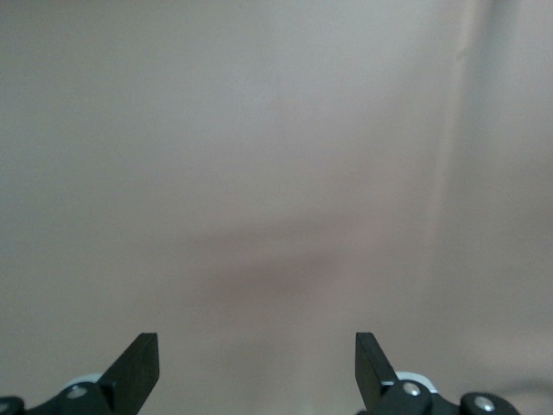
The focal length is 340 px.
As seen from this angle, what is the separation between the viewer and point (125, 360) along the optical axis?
0.12m

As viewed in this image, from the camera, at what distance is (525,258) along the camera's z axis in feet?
2.05

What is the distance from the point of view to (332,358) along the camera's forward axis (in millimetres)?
646

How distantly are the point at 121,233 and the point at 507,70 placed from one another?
719 mm

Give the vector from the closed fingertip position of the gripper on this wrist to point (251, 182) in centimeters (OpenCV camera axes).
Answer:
(-3.8, -11.1, 41.4)

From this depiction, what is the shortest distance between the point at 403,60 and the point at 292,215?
1.044 feet

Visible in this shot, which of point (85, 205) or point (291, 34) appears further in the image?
point (85, 205)

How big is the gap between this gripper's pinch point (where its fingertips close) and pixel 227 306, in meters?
0.48

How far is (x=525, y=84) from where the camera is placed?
22.25 inches

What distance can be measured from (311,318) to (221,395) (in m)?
0.24

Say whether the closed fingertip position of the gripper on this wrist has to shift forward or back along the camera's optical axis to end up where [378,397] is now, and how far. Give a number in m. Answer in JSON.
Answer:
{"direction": "back", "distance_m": 0.051}

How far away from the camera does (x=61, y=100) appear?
1.780 feet

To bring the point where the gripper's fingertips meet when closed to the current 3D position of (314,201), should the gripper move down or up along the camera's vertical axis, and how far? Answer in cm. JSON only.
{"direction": "up", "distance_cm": 7.9}

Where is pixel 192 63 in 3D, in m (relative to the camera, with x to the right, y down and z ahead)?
(-0.141, -0.239, 0.540)

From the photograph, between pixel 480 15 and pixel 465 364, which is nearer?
pixel 480 15

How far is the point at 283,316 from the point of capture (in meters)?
0.63

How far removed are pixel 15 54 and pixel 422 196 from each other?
2.332ft

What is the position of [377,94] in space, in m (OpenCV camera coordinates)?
(0.164, -0.196, 0.560)

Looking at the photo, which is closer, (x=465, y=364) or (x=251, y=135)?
(x=251, y=135)

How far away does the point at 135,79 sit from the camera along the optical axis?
0.54 meters

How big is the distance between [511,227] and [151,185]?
653 mm

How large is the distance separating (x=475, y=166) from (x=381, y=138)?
0.586ft

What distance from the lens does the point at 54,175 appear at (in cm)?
56.4

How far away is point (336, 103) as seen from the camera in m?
0.56

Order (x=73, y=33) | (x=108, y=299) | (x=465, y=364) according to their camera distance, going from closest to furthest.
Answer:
(x=73, y=33)
(x=108, y=299)
(x=465, y=364)

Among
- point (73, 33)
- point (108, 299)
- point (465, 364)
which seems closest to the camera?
point (73, 33)

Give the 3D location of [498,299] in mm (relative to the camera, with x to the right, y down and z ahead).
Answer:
(420, 169, 637)
